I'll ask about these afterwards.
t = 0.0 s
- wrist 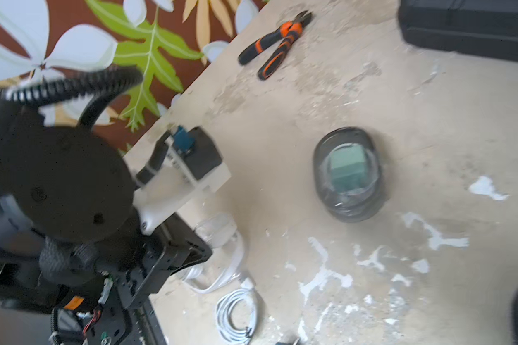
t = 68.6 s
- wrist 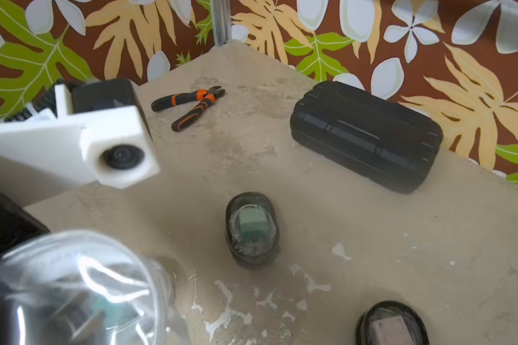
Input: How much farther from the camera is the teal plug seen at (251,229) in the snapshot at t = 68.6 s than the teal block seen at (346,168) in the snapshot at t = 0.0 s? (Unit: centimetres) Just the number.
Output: 7.3
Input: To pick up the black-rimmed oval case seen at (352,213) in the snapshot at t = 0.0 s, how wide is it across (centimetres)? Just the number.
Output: 7.4
